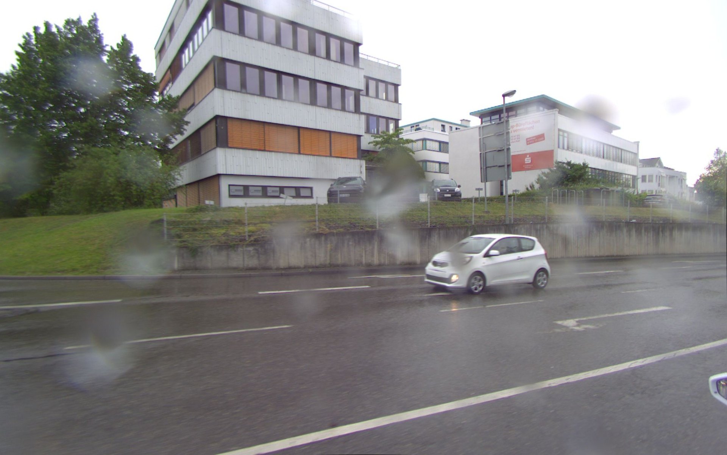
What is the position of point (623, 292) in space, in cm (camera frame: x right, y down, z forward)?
(645, 151, 934)

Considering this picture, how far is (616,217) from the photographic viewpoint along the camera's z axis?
22.4 meters

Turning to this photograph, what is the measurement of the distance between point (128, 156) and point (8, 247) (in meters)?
5.70

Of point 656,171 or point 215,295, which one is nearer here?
point 215,295

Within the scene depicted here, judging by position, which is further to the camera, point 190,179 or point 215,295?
point 190,179

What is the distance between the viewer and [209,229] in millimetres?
12899

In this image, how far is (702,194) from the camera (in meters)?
33.6

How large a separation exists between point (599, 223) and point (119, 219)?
2383cm

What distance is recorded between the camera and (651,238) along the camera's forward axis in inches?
949

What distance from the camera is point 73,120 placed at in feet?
63.9

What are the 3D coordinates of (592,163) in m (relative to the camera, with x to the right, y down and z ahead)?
(28.43, -8.02, 46.89)

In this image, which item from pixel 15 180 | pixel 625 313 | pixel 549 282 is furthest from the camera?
pixel 15 180

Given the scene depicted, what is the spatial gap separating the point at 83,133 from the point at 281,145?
1023 cm

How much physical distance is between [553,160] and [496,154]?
973 inches

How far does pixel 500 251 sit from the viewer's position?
9.46 meters

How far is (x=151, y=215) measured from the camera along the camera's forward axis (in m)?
13.6

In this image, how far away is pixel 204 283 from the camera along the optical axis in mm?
12117

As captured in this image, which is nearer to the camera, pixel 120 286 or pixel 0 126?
pixel 120 286

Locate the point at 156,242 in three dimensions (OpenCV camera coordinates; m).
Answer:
(-6.66, 0.38, 11.84)

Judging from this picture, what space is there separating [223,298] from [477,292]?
807cm

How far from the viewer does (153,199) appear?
693 inches

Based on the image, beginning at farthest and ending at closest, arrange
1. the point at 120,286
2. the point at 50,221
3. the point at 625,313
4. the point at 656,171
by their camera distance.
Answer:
the point at 656,171 > the point at 50,221 > the point at 120,286 > the point at 625,313

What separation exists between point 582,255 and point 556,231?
6.70ft
